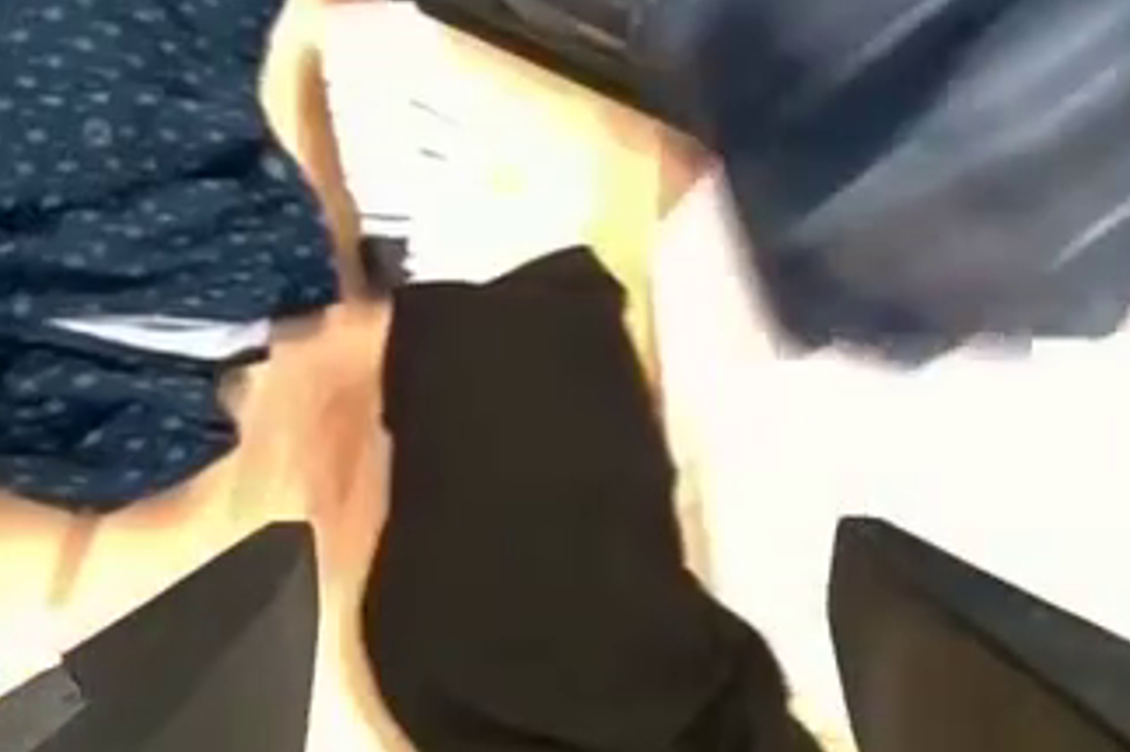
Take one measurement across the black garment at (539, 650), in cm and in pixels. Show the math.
Real size ~ 12.4 cm
Opposite edges: (389, 716), (697, 582)
Size in pixels = sqrt((697 - 389)**2 + (716 - 582)**2) = 336 px
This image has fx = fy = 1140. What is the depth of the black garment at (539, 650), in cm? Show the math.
Distance from the camera = focal length * real size / size in pixels = 1140 * 12.4 / 336 = 42.1 cm
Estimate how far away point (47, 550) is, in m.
0.405
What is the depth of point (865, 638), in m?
0.096
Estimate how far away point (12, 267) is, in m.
0.379
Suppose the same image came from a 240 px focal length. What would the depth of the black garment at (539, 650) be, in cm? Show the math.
Distance from the camera = focal length * real size / size in pixels = 240 * 12.4 / 336 = 8.9 cm
